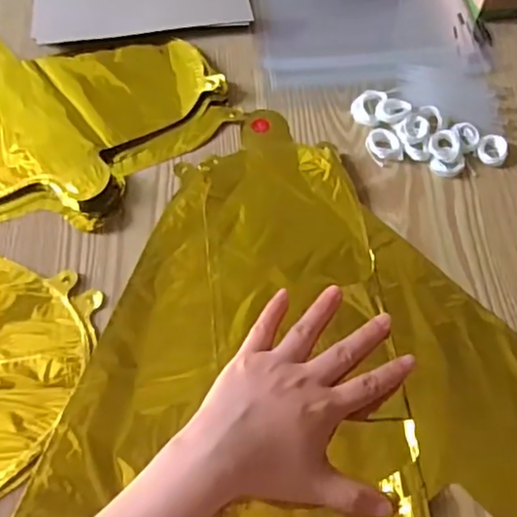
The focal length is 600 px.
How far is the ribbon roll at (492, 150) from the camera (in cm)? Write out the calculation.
Edges: (492, 133), (492, 167)
Physical size ≈ 2.8 cm
Apparent size = 167 - 133 = 34 px
Distance from the camera = focal length * physical size / apparent size = 600 * 2.8 / 34 = 49.4 cm
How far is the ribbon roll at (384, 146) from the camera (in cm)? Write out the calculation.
Edges: (365, 146), (403, 146)
Physical size ≈ 3.1 cm
Apparent size = 403 - 365 = 38 px
Distance from the camera = focal length * physical size / apparent size = 600 * 3.1 / 38 = 48.9 cm
